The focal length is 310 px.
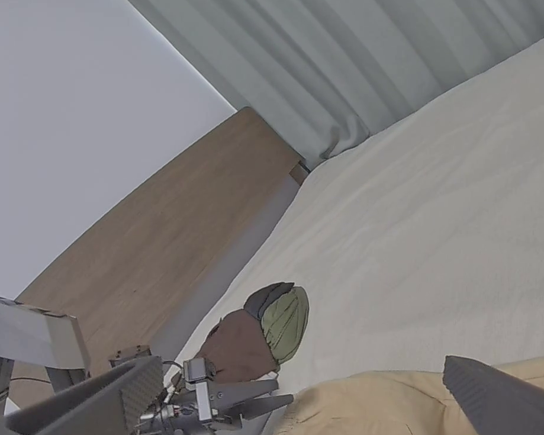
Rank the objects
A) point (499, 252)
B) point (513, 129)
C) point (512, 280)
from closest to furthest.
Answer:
point (512, 280) → point (499, 252) → point (513, 129)

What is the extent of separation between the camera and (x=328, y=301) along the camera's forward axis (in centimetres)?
56.8

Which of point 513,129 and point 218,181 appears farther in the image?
point 218,181

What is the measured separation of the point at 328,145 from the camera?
1.395 m

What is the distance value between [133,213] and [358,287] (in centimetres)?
84.7

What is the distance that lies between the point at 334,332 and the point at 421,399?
0.238m

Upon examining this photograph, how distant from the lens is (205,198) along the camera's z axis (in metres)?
1.218

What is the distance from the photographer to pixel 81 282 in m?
0.895

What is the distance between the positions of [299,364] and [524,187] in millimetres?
458

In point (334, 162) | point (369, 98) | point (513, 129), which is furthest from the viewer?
point (334, 162)

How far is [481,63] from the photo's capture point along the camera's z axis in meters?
0.850

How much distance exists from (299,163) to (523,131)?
1.142m

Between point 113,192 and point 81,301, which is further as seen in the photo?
point 113,192

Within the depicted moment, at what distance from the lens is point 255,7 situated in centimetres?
114.7

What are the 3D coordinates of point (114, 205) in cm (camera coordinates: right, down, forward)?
(-58.5, -4.1, 108.2)

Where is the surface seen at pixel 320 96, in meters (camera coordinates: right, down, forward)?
(0.209, -0.537, 1.290)

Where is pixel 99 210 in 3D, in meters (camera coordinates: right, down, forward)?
(-0.630, -0.020, 1.047)

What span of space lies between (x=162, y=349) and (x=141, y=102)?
1.016 metres

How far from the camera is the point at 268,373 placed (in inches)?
20.01

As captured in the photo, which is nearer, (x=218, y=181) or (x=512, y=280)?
(x=512, y=280)

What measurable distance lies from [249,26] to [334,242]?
103.9cm

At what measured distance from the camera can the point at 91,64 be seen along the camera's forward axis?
3.895 feet

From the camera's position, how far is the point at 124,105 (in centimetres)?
122.3
